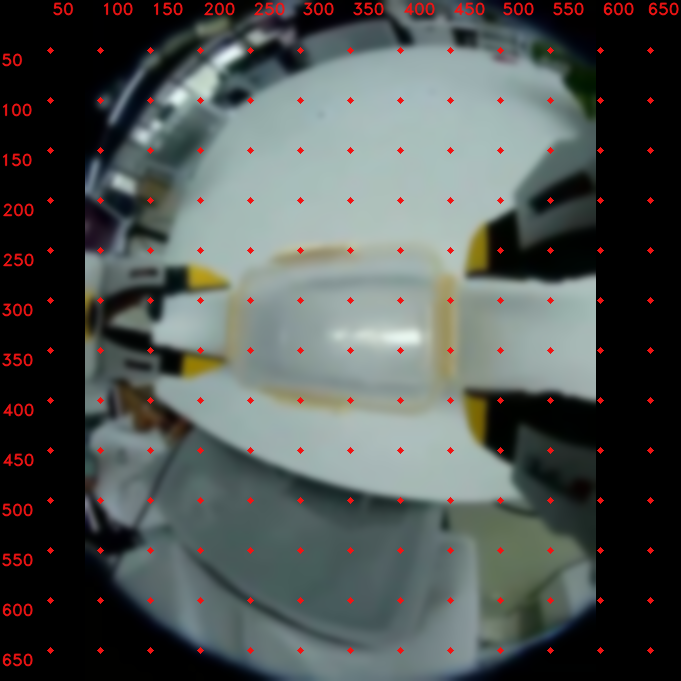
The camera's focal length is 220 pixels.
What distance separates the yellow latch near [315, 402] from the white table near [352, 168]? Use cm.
29.1 centimetres
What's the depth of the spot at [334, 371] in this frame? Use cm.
22.5 centimetres
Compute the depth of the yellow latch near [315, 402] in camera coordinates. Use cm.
23.2 centimetres
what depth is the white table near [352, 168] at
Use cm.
22.9 centimetres
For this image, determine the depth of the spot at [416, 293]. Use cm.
20.0 centimetres
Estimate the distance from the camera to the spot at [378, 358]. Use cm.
21.0 centimetres
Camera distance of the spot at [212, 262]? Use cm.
31.2 centimetres
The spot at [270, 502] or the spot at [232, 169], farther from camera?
the spot at [232, 169]
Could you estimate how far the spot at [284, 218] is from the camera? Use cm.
25.9 centimetres
